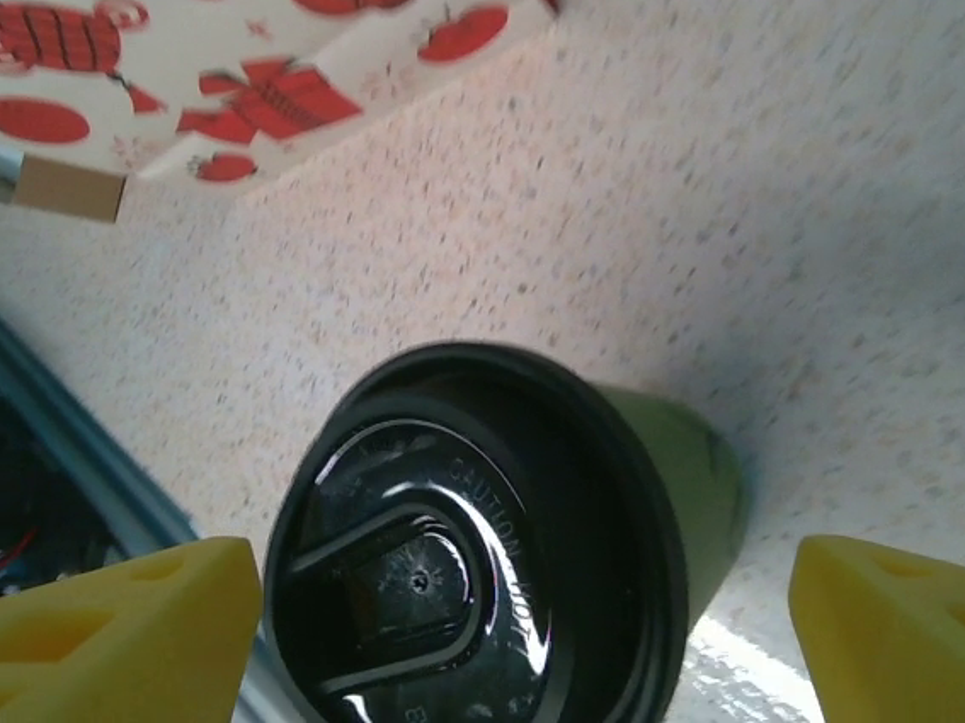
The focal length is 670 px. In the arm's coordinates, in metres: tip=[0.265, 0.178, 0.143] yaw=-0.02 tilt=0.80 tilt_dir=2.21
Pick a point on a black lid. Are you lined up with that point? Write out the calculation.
Black lid: at (479, 562)
Where the gripper would land if it went straight down: (564, 553)
Offset right in the image ≈ -0.015 m
Offset up in the image ≈ -0.002 m
Image right, in the arm's axes = (cos(yaw), sin(yaw)) = (cos(-0.02), sin(-0.02)) = (1.000, -0.020)
Image up, in the arm's axes = (-sin(yaw), cos(yaw)) = (0.020, 1.000)
Move = offset right · image right + offset up · image up = -0.015 · (1.000, -0.020) + (-0.002) · (0.020, 1.000) = (-0.015, -0.002) m
New position = tip + move = (0.265, 0.178) + (-0.015, -0.002) = (0.250, 0.176) m
Distance to move = √((-0.015)² + (-0.002)²) = 0.015 m
Lined up (within 0.02 m)? 0.015 < 0.02, so yes
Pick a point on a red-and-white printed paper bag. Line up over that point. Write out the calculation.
Red-and-white printed paper bag: at (198, 46)
Where the gripper would land if it went straight down: (564, 553)
Offset right in the image ≈ -0.159 m
Offset up in the image ≈ 0.151 m
Image right, in the arm's axes = (cos(yaw), sin(yaw)) = (cos(-0.02), sin(-0.02)) = (1.000, -0.020)
Image up, in the arm's axes = (-sin(yaw), cos(yaw)) = (0.020, 1.000)
Move = offset right · image right + offset up · image up = -0.159 · (1.000, -0.020) + 0.151 · (0.020, 1.000) = (-0.156, 0.154) m
New position = tip + move = (0.265, 0.178) + (-0.156, 0.154) = (0.109, 0.332) m
Distance to move = √((-0.156)² + 0.154²) = 0.219 m
Already lined up (within 0.02 m)? 0.219 ≥ 0.02, so no
